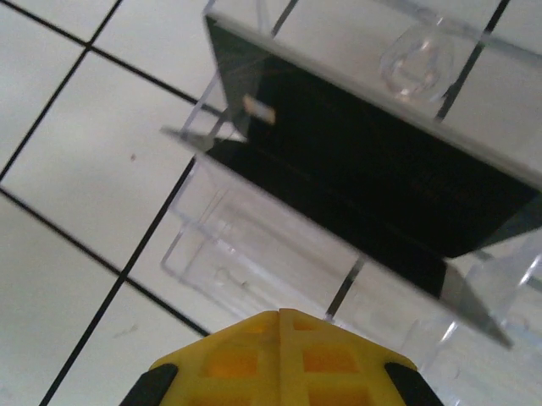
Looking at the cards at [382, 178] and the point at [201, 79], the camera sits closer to the cards at [382, 178].
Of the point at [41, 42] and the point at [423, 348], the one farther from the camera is the point at [41, 42].
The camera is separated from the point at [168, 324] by 17 centimeters.
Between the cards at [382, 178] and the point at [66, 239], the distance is 17 centimeters.
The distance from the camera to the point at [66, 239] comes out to 18 centimeters.
